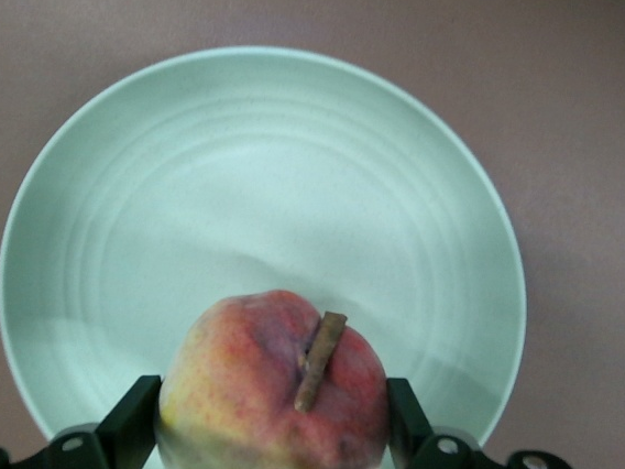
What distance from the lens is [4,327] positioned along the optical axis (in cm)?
18.2

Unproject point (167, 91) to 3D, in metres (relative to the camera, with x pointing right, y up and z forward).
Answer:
(-0.059, 0.058, 0.173)

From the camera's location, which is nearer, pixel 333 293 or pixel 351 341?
pixel 351 341

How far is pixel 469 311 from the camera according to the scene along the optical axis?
0.622 feet

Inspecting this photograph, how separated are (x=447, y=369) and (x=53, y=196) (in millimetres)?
192

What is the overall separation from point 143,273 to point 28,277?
0.165 ft

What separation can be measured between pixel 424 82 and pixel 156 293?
6.09 inches

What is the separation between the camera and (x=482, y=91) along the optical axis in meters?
0.185

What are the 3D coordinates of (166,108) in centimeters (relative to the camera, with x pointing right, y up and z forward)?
(-6.1, 5.3, 17.7)

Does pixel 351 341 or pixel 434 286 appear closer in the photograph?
pixel 351 341

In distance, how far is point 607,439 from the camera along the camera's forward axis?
21.1cm

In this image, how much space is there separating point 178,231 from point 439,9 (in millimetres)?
149

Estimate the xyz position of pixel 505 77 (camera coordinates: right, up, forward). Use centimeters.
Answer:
(8.3, 6.8, 18.4)

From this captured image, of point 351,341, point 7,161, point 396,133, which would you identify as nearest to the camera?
point 351,341

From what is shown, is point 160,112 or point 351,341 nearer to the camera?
point 351,341

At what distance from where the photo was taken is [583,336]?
0.202 m

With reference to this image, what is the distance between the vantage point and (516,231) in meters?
0.195

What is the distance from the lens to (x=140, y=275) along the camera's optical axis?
7.78 inches

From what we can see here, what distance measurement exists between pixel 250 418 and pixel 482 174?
124mm

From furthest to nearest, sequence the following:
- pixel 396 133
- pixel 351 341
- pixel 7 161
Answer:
1. pixel 7 161
2. pixel 396 133
3. pixel 351 341

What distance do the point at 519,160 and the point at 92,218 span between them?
0.192 metres

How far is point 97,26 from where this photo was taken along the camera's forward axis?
18.4 centimetres

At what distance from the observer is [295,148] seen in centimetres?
18.6
